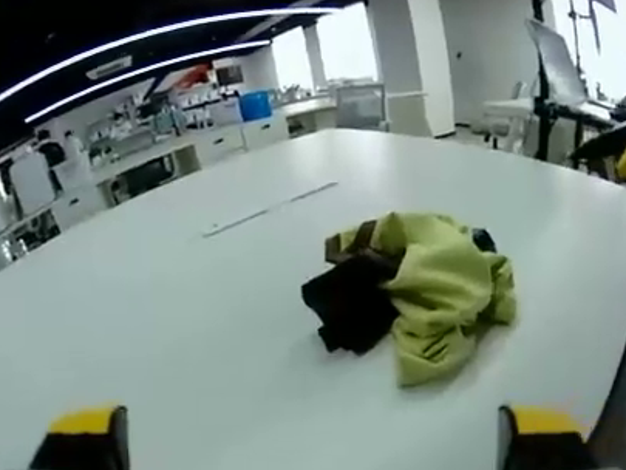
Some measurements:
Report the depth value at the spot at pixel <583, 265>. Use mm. Approximately 297 mm.
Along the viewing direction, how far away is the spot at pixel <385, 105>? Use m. Approximately 2.745 m.
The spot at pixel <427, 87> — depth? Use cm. Approximately 399.1 cm.
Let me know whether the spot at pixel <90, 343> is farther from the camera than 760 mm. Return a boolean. False
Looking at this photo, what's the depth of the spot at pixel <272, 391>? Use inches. Approximately 9.5 in.
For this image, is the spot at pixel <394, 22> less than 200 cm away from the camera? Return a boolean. False
